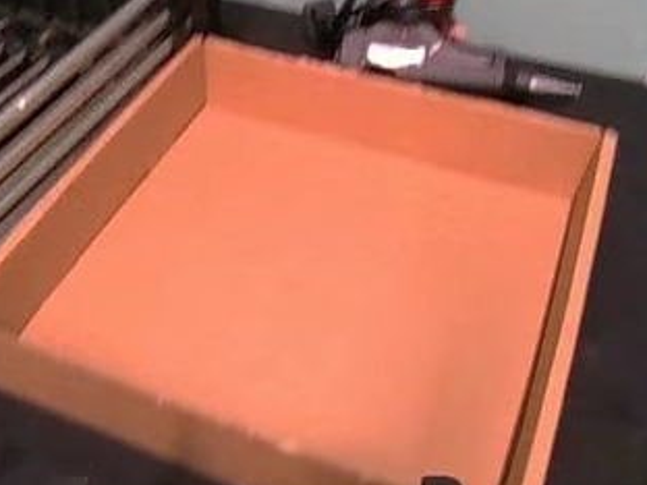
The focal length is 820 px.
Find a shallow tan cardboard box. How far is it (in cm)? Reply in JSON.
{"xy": [301, 280], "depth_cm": 34.1}
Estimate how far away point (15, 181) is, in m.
0.31
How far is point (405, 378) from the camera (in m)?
0.30
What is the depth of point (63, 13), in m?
0.46
